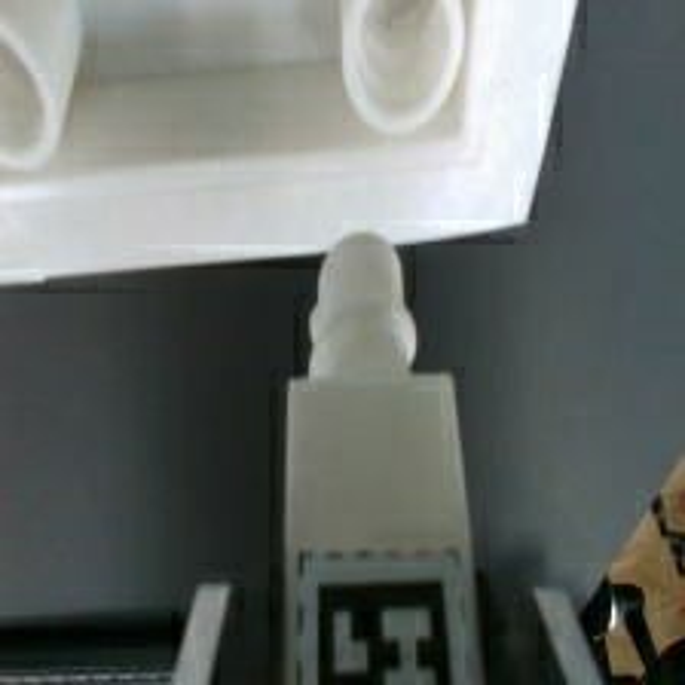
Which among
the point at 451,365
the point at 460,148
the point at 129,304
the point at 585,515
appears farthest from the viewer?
the point at 585,515

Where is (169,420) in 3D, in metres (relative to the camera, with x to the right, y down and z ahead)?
(-0.102, 0.027, 0.277)

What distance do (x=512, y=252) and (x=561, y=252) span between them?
0.022 m

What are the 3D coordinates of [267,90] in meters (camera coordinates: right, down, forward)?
(-0.026, -0.045, 0.156)

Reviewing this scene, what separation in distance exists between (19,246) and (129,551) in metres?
0.233

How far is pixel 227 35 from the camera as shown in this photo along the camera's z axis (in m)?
0.155

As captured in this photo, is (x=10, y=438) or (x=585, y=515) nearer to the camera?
(x=10, y=438)

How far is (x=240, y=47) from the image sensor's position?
15.8cm

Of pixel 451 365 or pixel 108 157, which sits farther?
pixel 451 365

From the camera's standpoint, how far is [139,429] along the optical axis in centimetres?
28.2

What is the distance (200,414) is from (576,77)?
210 millimetres

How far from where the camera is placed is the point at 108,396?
264mm

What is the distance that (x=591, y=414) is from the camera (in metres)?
0.289

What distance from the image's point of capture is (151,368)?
0.832ft

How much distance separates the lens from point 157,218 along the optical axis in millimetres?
158

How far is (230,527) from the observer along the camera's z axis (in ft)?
1.140

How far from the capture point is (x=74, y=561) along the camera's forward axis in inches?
14.39

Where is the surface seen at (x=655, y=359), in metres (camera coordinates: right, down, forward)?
(0.168, 0.007, 0.263)

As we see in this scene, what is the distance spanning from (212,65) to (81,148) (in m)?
0.043

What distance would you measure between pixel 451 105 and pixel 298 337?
121 millimetres

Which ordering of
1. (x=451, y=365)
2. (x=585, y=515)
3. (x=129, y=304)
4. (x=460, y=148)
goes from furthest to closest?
(x=585, y=515)
(x=451, y=365)
(x=129, y=304)
(x=460, y=148)

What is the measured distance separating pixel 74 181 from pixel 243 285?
8.4 cm

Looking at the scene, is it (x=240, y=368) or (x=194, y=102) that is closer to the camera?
(x=194, y=102)
